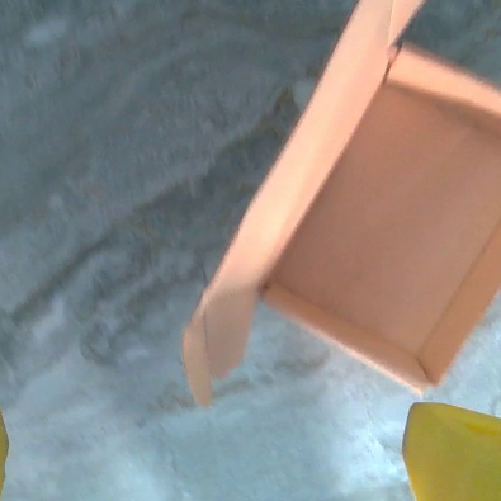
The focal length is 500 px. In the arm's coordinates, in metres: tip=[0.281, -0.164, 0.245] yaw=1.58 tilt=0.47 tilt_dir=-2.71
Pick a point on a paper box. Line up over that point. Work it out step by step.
Paper box: pixel (415, 179)
Going straight down, the gripper lands at: (273, 302)
Gap right in the image ≈ 0.082 m
Gap up in the image ≈ 0.070 m
Image right, in the arm's axes = (cos(yaw), sin(yaw)) = (cos(1.58), sin(1.58)) = (-0.009, 1.000)
Image up, in the arm's axes = (-sin(yaw), cos(yaw)) = (-1.000, -0.009)
Move = gap right * image right + gap up * image up = 0.082 * (-0.009, 1.000) + 0.070 * (-1.000, -0.009) = (-0.071, 0.081) m
Target = tip + move = (0.281, -0.164) + (-0.071, 0.081) = (0.210, -0.083) m
Distance to move = sqrt((-0.071)^2 + 0.081^2) = 0.108 m
Lined up already (within 0.02 m)? 0.108 >= 0.02, so no
